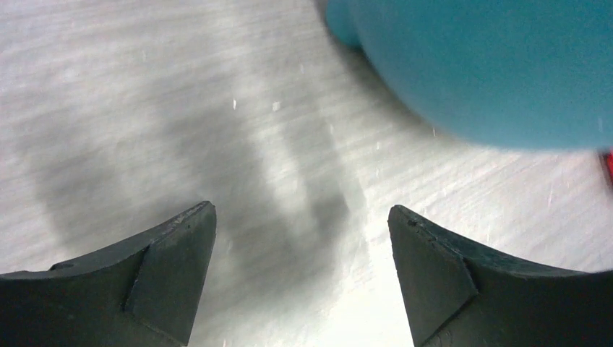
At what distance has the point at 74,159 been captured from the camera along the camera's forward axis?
0.133 m

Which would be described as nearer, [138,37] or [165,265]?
[165,265]

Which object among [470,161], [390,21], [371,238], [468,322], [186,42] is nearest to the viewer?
[468,322]

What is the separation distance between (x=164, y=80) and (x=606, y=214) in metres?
0.341

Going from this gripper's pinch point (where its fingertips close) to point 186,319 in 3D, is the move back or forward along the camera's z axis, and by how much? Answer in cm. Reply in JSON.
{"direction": "back", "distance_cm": 3.4}

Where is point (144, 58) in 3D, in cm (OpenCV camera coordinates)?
(-7.5, -5.4, 14.4)

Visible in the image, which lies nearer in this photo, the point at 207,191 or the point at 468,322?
the point at 468,322

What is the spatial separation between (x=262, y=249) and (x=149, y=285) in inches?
2.91

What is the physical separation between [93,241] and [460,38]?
0.548 feet

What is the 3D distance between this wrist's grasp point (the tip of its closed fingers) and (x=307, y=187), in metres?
0.022

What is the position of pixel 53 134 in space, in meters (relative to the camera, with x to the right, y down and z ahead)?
(-0.107, -0.018, 0.131)

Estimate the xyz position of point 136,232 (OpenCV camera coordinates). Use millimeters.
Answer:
(-76, 26, 140)

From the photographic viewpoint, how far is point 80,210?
133mm

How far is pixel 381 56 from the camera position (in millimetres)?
147

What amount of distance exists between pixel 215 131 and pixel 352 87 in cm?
8.2

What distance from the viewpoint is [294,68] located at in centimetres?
16.8

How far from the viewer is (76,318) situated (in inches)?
2.37

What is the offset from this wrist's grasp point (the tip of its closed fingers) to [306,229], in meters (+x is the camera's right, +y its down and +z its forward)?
(0.002, 0.011, 0.017)

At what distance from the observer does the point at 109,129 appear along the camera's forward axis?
0.138 m

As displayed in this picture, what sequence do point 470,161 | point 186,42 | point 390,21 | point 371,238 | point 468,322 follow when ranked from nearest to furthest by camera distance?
point 468,322, point 390,21, point 186,42, point 371,238, point 470,161

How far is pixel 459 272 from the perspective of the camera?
0.082 m

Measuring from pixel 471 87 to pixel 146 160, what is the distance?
142mm

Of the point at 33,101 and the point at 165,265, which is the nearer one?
the point at 165,265

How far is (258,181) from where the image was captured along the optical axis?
15.9 centimetres

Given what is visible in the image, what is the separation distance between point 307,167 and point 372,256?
0.064 m

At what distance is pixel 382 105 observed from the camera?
0.610ft

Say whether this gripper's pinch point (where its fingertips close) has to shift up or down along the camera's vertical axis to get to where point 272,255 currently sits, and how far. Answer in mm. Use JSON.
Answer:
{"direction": "down", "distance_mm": 23}
